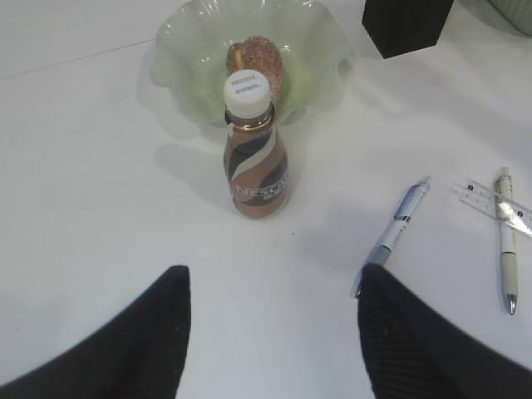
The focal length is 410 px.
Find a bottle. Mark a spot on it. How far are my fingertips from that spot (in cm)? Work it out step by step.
Where the fingertips would meet: at (274, 293), depth ≈ 12.0 cm
Bottle: at (255, 161), depth ≈ 32.1 cm
Ahead = object depth - fingertip depth = 32.1 - 12.0 = 20.1 cm
Right of the fingertips ≈ -1.1 cm
Down from the fingertips ≈ -5.1 cm
Total distance = sqrt(ahead^2 + right^2 + down^2) = sqrt(20.1^2 + (-1.1)^2 + (-5.1)^2) = 20.8 cm
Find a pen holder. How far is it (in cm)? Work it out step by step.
Pixel: (401, 27)
Opposite edges: (366, 29), (442, 29)
Size in the image = 442 - 366 = 76 px
Physical size ≈ 8.9 cm
Distance = focal length * physical size / size in the image = 410 * 8.9 / 76 = 48.0 cm
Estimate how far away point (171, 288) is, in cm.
10.1
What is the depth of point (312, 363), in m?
0.339
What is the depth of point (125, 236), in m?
0.403
